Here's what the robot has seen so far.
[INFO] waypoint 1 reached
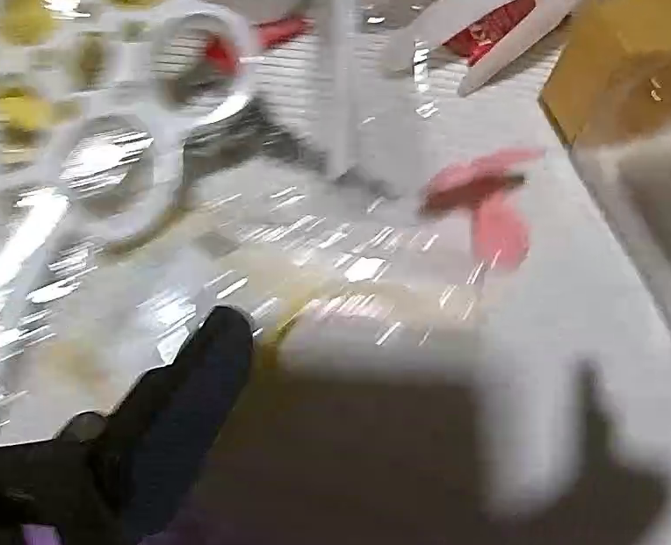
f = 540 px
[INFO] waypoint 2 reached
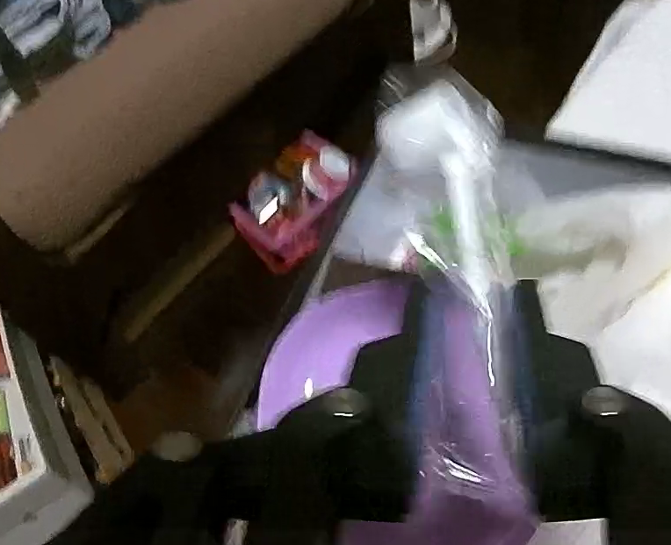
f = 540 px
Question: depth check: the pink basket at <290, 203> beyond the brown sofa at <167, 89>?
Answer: yes

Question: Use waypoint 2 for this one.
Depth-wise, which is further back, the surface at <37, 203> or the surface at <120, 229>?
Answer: surface at <120, 229>

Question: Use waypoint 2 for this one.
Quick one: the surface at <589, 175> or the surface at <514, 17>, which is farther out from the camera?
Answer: surface at <514, 17>

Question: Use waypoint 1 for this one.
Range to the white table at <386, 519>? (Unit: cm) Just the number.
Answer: 15.1

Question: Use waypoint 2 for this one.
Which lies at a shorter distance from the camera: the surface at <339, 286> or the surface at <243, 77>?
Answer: surface at <339, 286>

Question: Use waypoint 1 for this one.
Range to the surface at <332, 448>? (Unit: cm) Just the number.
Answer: 15.9

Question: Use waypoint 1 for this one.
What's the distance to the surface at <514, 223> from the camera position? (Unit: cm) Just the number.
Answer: 18.5

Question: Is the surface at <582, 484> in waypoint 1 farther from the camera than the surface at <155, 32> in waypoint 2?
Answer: no

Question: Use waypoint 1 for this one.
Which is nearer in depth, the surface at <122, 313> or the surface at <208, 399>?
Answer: surface at <208, 399>

